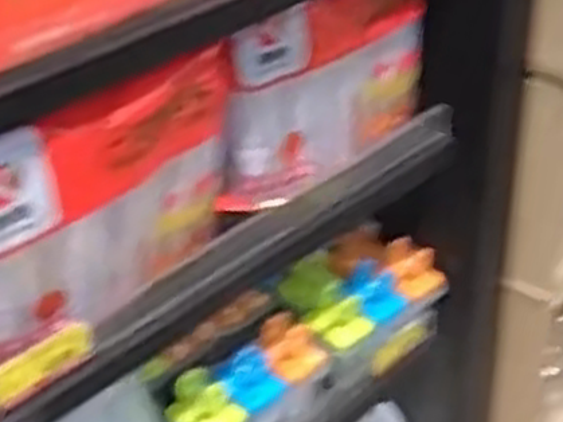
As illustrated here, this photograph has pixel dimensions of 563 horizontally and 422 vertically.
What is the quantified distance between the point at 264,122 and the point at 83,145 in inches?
11.36

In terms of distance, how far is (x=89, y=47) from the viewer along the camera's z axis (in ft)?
2.61

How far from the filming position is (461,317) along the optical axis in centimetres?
140.9

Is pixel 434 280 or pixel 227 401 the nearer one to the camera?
pixel 227 401

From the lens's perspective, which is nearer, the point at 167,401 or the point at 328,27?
the point at 328,27

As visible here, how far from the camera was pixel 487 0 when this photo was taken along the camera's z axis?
112.3 centimetres

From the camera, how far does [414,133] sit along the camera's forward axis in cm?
116.5

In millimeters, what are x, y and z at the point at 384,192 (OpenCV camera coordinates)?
(114, -20, 1154)

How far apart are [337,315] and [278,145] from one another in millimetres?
269

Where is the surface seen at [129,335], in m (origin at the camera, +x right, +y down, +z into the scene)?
(-0.134, 0.110, 0.939)

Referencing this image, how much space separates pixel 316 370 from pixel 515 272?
0.32 m

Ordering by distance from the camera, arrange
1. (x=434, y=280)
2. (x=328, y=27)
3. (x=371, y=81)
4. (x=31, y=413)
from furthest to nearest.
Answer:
(x=434, y=280) > (x=371, y=81) > (x=328, y=27) > (x=31, y=413)

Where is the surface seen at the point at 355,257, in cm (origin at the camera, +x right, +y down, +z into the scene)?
(9.3, 5.8, 132.6)

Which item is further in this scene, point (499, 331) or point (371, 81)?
point (499, 331)

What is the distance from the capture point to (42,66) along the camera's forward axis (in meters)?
0.77

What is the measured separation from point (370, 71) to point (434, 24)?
0.09 metres

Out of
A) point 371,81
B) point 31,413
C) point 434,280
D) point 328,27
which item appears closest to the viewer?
point 31,413

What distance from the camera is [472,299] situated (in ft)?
4.57

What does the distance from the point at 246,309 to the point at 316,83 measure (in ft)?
1.07

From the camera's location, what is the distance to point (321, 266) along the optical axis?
4.268 feet

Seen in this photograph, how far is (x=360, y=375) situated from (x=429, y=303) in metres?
0.13

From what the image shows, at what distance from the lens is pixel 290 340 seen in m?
1.23

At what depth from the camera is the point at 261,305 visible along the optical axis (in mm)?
1295
